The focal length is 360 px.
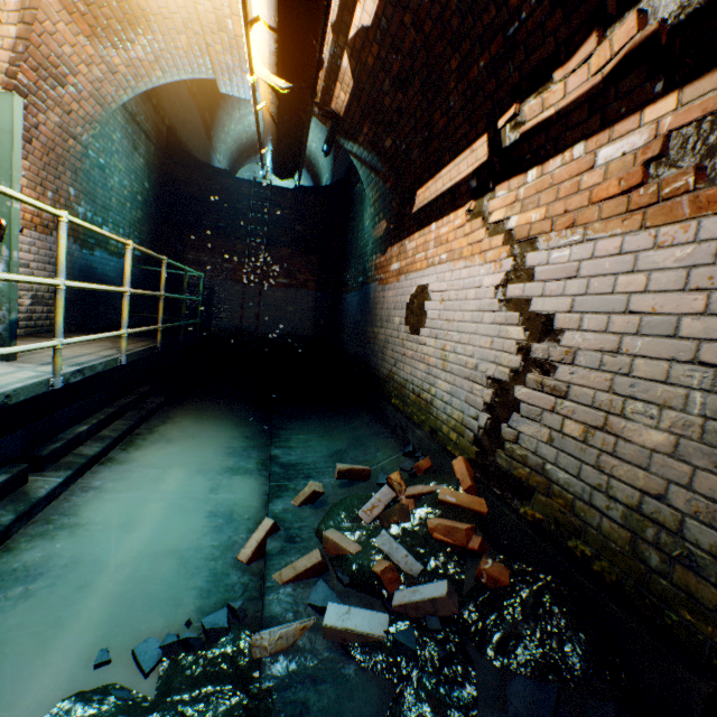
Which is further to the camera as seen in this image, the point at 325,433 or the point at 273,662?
the point at 325,433

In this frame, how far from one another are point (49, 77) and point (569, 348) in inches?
224

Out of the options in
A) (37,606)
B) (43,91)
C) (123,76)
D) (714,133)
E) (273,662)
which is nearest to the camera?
(714,133)

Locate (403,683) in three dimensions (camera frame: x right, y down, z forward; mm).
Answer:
(194, 1395, 1536)

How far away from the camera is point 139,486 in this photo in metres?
3.21

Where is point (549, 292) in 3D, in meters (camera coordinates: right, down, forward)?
(1.12, -0.38, 2.11)

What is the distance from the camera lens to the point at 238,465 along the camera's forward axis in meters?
3.88

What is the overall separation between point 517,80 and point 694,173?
1.53 m

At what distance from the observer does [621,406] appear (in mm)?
1620

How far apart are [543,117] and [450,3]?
1273 millimetres

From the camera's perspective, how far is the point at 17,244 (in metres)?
2.95

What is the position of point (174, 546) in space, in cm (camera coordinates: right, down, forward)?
(-129, 131, 251)

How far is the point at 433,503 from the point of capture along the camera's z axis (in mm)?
2465

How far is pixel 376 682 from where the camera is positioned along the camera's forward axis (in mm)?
1577

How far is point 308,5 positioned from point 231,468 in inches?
151

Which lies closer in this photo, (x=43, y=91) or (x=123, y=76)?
(x=43, y=91)

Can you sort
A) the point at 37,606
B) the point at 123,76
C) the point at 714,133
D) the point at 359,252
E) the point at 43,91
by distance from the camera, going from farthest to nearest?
the point at 359,252 → the point at 123,76 → the point at 43,91 → the point at 37,606 → the point at 714,133

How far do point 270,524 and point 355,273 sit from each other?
19.8ft

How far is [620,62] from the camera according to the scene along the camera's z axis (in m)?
1.67

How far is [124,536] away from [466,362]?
2860 millimetres

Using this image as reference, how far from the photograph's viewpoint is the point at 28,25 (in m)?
3.25

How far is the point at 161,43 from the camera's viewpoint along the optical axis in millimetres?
4309

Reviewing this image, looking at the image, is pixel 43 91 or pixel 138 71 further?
pixel 138 71
